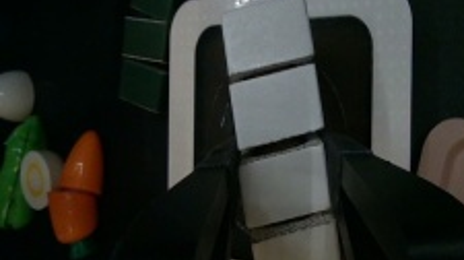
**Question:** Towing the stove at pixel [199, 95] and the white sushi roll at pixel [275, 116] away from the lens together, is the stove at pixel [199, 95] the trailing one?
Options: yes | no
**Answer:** no

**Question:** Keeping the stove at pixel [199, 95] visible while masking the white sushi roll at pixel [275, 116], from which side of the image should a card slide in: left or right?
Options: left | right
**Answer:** right

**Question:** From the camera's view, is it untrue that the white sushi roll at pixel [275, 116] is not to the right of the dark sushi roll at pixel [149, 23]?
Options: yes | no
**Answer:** yes

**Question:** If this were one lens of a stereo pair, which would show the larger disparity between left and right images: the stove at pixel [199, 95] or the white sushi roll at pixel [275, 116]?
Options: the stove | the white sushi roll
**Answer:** the white sushi roll

